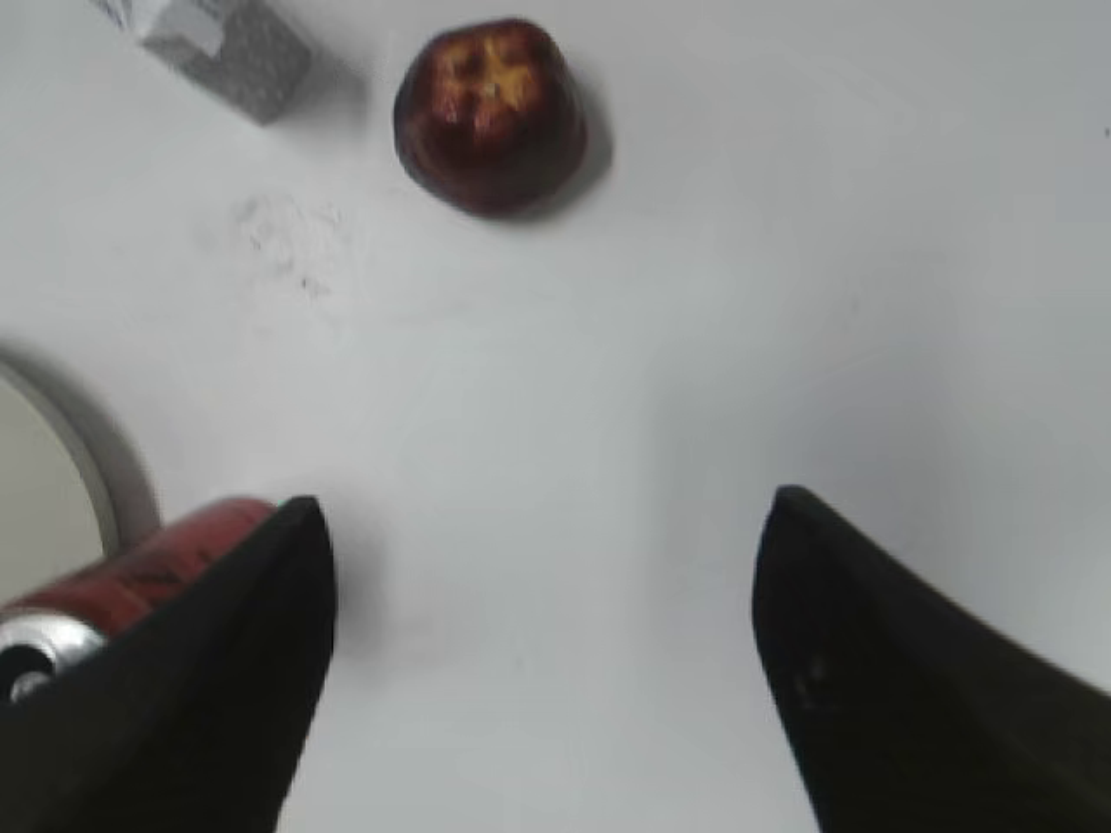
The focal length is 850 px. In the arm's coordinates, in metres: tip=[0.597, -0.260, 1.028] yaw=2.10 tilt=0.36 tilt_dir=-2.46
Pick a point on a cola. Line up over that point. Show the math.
Cola: pixel (105, 582)
Spot straight below the gripper: (574, 404)
Offset right in the image: about -0.139 m
Offset up in the image: about -0.042 m
Image right, in the arm's axes = (cos(yaw), sin(yaw)) = (cos(2.10), sin(2.10)) = (-0.505, 0.863)
Image up, in the arm's axes = (-sin(yaw), cos(yaw)) = (-0.863, -0.505)
Move = offset right * image right + offset up * image up = -0.139 * (-0.505, 0.863) + (-0.042) * (-0.863, -0.505) = (0.106, -0.099) m
Target = tip + move = (0.597, -0.260) + (0.106, -0.099) = (0.703, -0.359) m
Length of the move = sqrt(0.106^2 + (-0.099)^2) = 0.145 m
Lined up already (within 0.02 m)? 0.145 >= 0.02, so no
